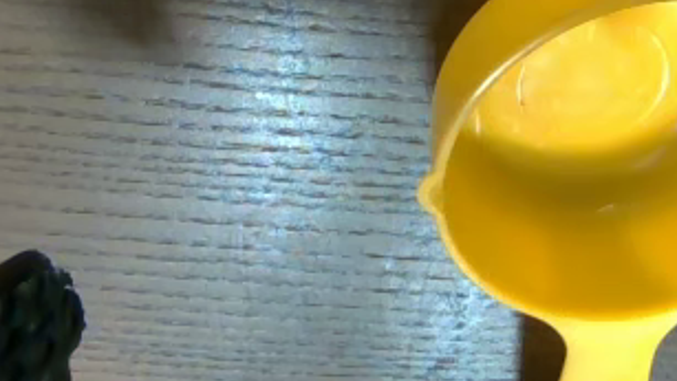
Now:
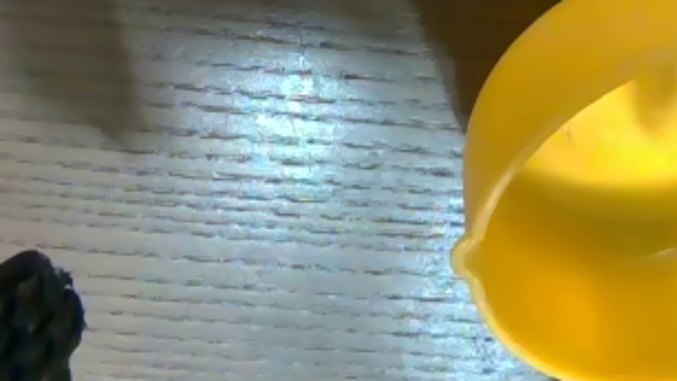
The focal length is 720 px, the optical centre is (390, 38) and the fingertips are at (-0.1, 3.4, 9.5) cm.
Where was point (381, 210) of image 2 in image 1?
[363, 175]
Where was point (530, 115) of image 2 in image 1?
[479, 73]
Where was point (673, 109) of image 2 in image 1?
[610, 77]
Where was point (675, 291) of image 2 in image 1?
[616, 239]
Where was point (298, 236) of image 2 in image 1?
[291, 200]
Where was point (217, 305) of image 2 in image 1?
[219, 264]
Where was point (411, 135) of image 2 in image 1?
[388, 107]
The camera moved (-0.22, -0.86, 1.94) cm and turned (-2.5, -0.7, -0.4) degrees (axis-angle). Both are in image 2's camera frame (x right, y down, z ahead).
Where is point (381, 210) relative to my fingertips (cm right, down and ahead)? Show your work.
Same point in image 1: (363, 175)
Lens distortion: small
Corrected for the turn = (363, 175) rotated by (2.5, 0.7, 0.4) degrees = (371, 142)
Parallax in y = 142 − 210 = -68 px
Pixels from centre = 142 − 38 = 104 px
Depth = (focal length × move down − pixels from centre × move ahead) / parallax = (720 × (-0.86) − 104 × 1.94) / (-68) = (-619.2 − 201.76) / (-68) = -820.96 / (-68) = 12.1 cm
Right of the camera = (x − centre x) × depth / focal length = (381 − 390) × 12.1 / 720 = -0.2 cm
Down from the camera = (y − centre y) × depth / focal length = (210 − 38) × 12.1 / 720 = 2.9 cm
Offset = (right, down, depth) − fingertips = (-0.2, 2.9, 12.1) − (-0.1, 3.4, 9.5) = (-0.1, -0.5, 2.6) cm
Between the fingers? no
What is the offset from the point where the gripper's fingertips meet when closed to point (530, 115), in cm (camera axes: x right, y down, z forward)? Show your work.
Same point in image 1: (479, 73)
Lens distortion: small
Corrected for the turn = (479, 73) rotated by (2.5, 0.7, 0.4) degrees = (488, 42)
Parallax in y = 42 − 115 = -73 px
Pixels from centre = 42 − 38 = 4 px
Depth = (focal length × move down − pixels from centre × move ahead) / parallax = (720 × (-0.86) − 4 × 1.94) / (-73) = (-619.2 − 7.76) / (-73) = -626.96 / (-73) = 8.6 cm
Right of the camera = (x − centre x) × depth / focal length = (530 − 390) × 8.6 / 720 = 1.7 cm
Down from the camera = (y − centre y) × depth / focal length = (115 − 38) × 8.6 / 720 = 0.9 cm
Offset = (right, down, depth) − fingertips = (1.7, 0.9, 8.6) − (-0.1, 3.4, 9.5) = (1.8, -2.5, -0.9) cm
Between the fingers? no
